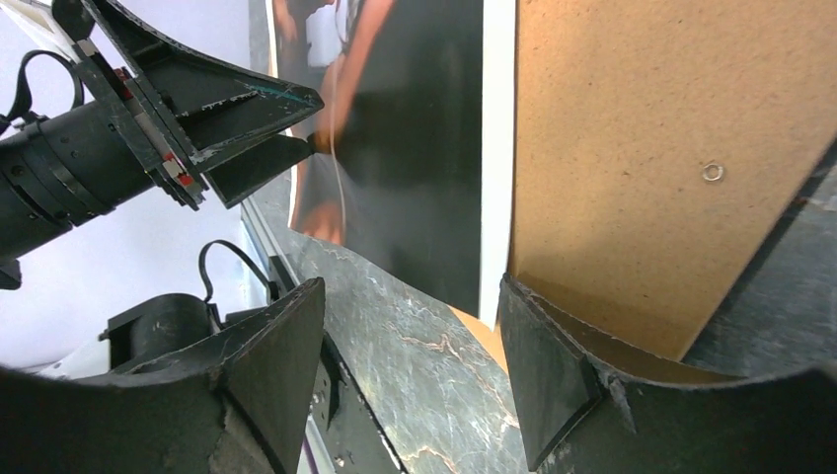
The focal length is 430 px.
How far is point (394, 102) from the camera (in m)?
0.208
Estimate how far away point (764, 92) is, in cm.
8.4
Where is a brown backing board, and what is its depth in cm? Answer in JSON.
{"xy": [669, 88], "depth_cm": 9.9}
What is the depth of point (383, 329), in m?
0.262
